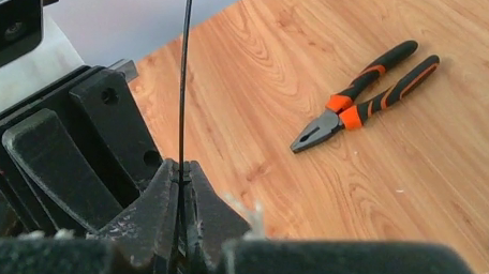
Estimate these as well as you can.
* **the black handle near (341, 101) distance along gripper axis:** 25.6cm
* **the black handle near (341, 101) left/right of gripper:** Right
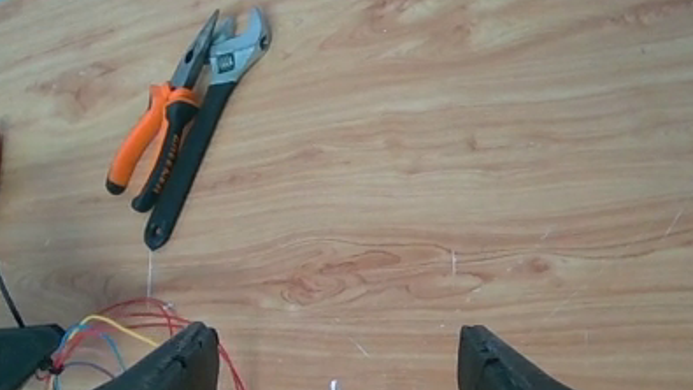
* **the black handle near (172, 201) distance along gripper axis:** 26.8cm
* **the black handle near (172, 201) left/right of gripper:** Left
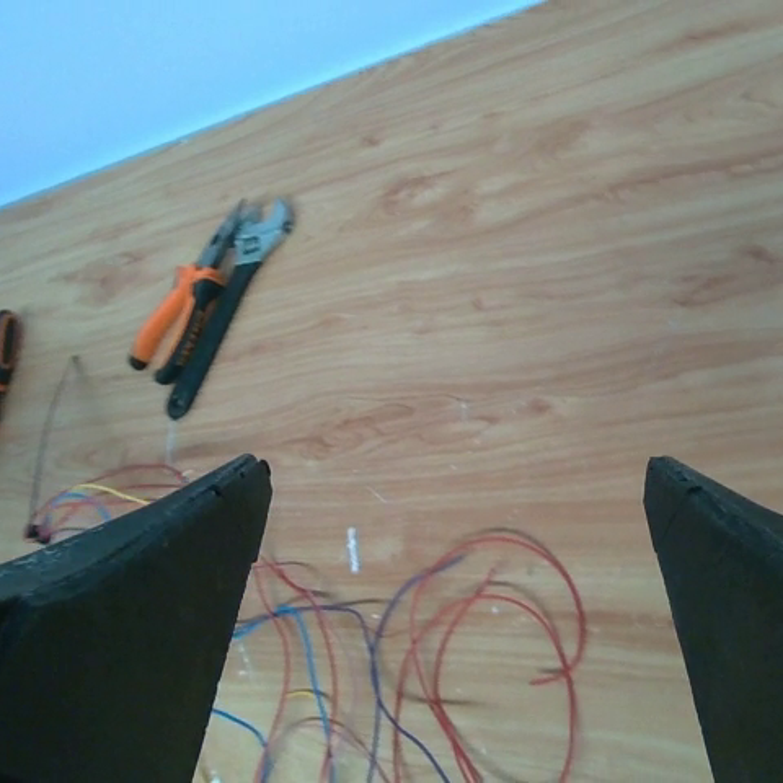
* **the pliers near (199, 305) distance along gripper axis:** 28.4cm
* **the pliers near (199, 305) left/right of gripper:** Left
